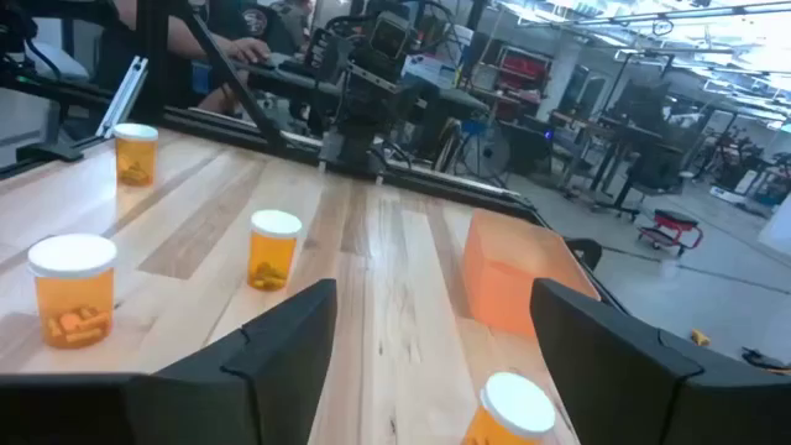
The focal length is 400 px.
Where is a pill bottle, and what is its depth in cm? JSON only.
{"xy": [69, 258], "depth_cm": 25.2}
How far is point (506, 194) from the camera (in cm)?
89.0
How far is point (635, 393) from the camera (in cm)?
6.6
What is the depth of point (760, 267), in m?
4.370
